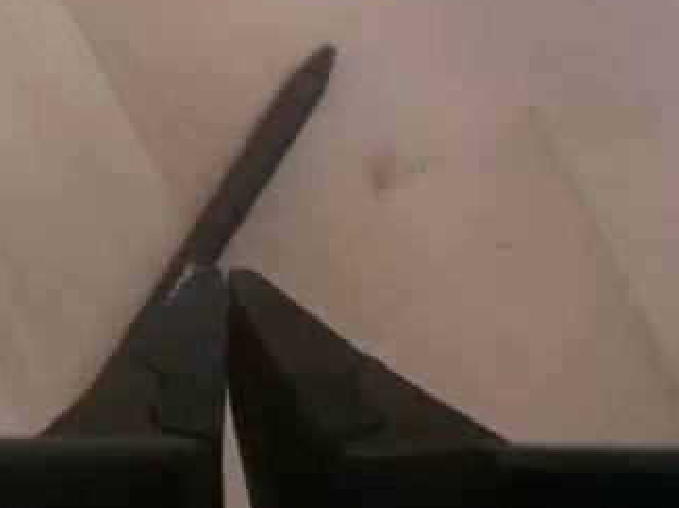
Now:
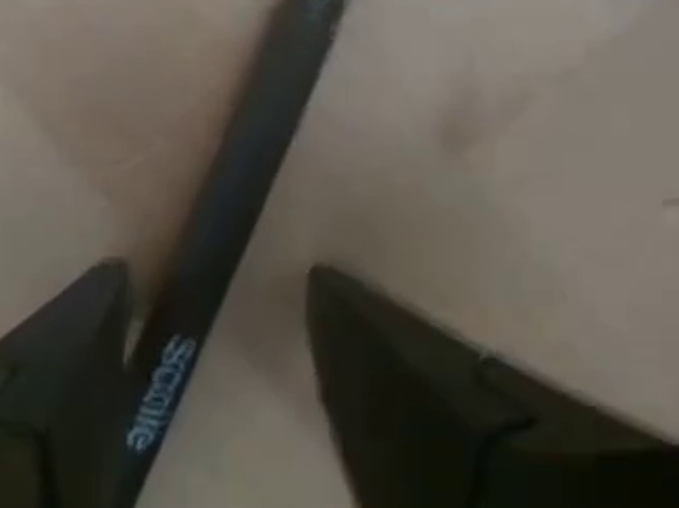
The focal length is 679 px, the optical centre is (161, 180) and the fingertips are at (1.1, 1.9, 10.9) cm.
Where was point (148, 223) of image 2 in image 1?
[187, 198]
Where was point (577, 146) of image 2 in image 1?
[450, 203]
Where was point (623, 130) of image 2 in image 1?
[479, 197]
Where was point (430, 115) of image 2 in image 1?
[364, 167]
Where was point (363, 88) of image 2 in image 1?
[326, 143]
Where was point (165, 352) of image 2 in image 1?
[186, 270]
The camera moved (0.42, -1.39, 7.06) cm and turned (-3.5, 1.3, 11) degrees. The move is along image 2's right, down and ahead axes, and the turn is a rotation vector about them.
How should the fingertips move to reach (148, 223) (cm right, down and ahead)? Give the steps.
Match in image 1: (187, 198)
Lens distortion: small
With the camera's turn undone = (187, 198) rotated by (3.5, -1.3, -11) degrees = (171, 153)
Parallax in y = 153 - 223 = -70 px
Pixels from centre = 153 - 180 = -27 px
Depth = (focal length * move down - pixels from centre * move ahead) / parallax = (679 * (-1.39) - (-27) * 7.06) / (-70) = (-943.81 - (-190.62)) / (-70) = -753.19 / (-70) = 10.8 cm
Right of the camera = (x - centre x) * depth / focal length = (148 - 161) * 10.8 / 679 = -0.2 cm
Down from the camera = (y - centre y) * depth / focal length = (223 - 180) * 10.8 / 679 = 0.7 cm
From the fingertips = (right, down, depth) - fingertips = (-0.2, 0.7, 10.8) - (1.1, 1.9, 10.9) = (-1.3, -1.2, -0.1) cm
Is that point where the fingertips would close? maybe
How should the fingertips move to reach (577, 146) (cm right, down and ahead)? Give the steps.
Match in image 1: (450, 203)
Lens distortion: small
With the camera's turn undone = (450, 203) rotated by (3.5, -1.3, -11) degrees = (428, 108)
Parallax in x = 428 - 577 = -149 px
Pixels from centre = 428 - 161 = 267 px
Depth = (focal length * move right - pixels from centre * move ahead) / parallax = (679 * 0.42 - 267 * 7.06) / (-149) = (285.18 - 1885.02) / (-149) = -1599.84 / (-149) = 10.7 cm
Right of the camera = (x - centre x) * depth / focal length = (577 - 161) * 10.7 / 679 = 6.6 cm
Down from the camera = (y - centre y) * depth / focal length = (146 - 180) * 10.7 / 679 = -0.5 cm
From the fingertips = (right, down, depth) - fingertips = (6.6, -0.5, 10.7) - (1.1, 1.9, 10.9) = (5.5, -2.4, -0.2) cm
Is that point where the fingertips would close? no
